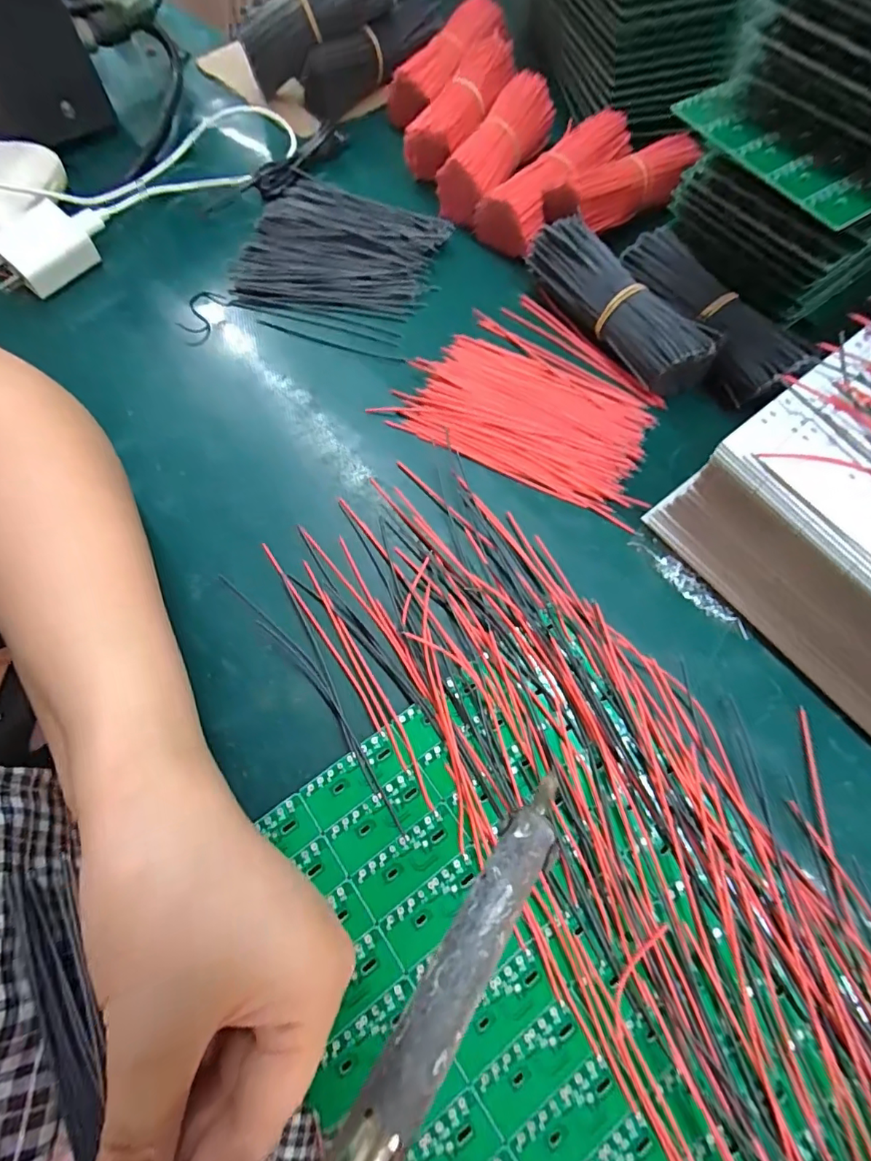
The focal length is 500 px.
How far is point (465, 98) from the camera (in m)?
0.35
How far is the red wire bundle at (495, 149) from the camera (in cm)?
35.2
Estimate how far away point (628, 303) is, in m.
0.28
